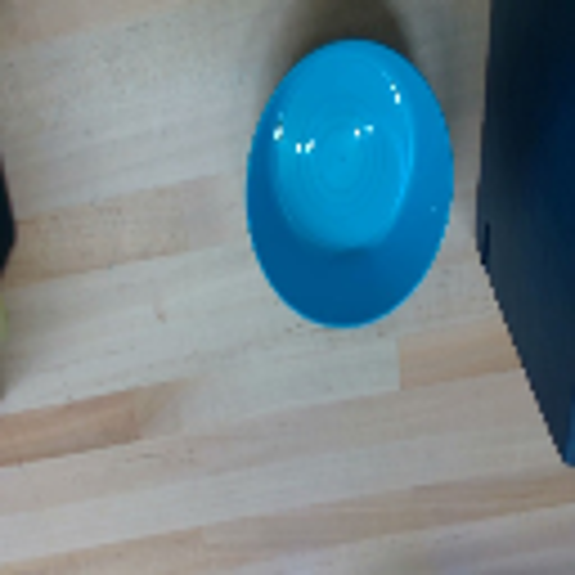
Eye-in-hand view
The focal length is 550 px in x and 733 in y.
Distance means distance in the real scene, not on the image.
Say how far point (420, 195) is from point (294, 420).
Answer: Roughly 5.8 in in a straight line.
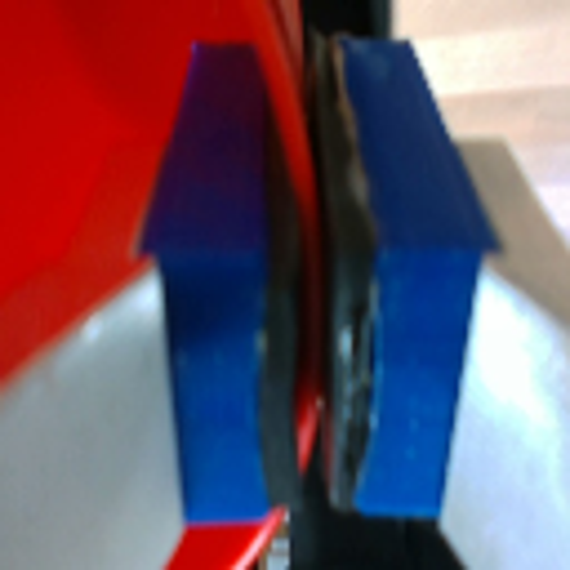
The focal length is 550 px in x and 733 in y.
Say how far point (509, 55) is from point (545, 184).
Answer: Roughly 3.2 in in a straight line.
